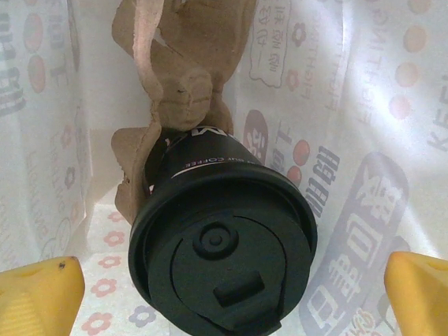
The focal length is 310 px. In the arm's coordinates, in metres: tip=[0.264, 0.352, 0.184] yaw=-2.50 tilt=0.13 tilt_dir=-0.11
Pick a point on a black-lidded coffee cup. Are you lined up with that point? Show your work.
Black-lidded coffee cup: at (224, 237)
Going straight down, the gripper lands at: (240, 221)
Error right in the image: about -0.007 m
Error up in the image: about -0.007 m
Image right, in the arm's axes = (cos(yaw), sin(yaw)) = (cos(-2.50), sin(-2.50)) = (-0.801, -0.598)
Image up, in the arm's axes = (-sin(yaw), cos(yaw)) = (0.598, -0.801)
Move = error right * image right + error up * image up = -0.007 * (-0.801, -0.598) + (-0.007) * (0.598, -0.801) = (0.001, 0.010) m
Target = tip + move = (0.264, 0.352) + (0.001, 0.010) = (0.265, 0.362) m
Distance to move = sqrt(0.001^2 + 0.010^2) = 0.010 m
Lined up (within 0.02 m)? 0.010 < 0.02, so yes
